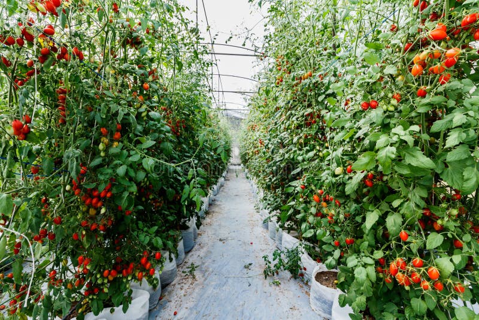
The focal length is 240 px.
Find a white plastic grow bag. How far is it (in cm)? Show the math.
Location: (149, 289)
Endpoints: (143, 279), (157, 303)
Span in the image = sqrt((157 - 143)^2 + (303 - 279)^2) = 28 px
Physical span ≈ 20.0 cm
Depth = focal length * physical span / span in the image = 240 * 20.0 / 28 = 171.4 cm
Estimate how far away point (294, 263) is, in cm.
207.5
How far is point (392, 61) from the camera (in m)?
1.097
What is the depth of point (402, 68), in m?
1.065
